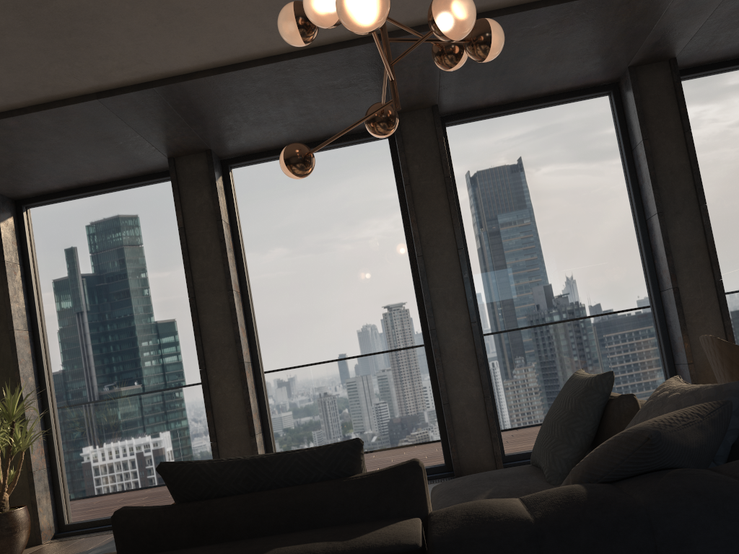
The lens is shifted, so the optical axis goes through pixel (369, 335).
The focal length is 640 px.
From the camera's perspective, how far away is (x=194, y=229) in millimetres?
5330

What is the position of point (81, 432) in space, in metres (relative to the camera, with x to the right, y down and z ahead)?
(-2.52, 0.85, 5.59)

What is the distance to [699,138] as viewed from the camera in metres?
5.30

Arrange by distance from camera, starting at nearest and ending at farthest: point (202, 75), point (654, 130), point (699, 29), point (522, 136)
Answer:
1. point (202, 75)
2. point (699, 29)
3. point (654, 130)
4. point (522, 136)

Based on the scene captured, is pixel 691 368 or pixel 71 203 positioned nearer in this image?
pixel 691 368

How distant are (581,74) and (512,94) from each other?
21.7 inches

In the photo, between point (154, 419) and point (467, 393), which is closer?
point (467, 393)

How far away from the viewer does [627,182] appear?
5327mm

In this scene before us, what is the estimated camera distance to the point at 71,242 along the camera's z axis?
570cm

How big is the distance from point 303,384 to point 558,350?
2.16 meters

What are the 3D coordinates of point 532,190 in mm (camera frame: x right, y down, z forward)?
(1376, -1223, 5389)

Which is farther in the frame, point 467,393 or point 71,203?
point 71,203

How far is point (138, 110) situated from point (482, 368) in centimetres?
316

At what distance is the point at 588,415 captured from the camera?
2.49m

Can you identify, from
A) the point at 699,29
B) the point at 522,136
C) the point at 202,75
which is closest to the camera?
the point at 202,75

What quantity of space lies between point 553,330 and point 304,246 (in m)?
2.23

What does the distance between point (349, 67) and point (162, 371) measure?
298cm

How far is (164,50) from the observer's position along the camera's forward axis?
385cm

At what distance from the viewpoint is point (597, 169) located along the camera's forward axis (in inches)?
211

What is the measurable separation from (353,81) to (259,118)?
83 centimetres

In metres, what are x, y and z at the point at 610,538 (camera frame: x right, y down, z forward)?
(0.46, 0.39, 1.21)

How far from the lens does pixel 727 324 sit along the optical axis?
492cm

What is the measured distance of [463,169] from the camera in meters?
5.44
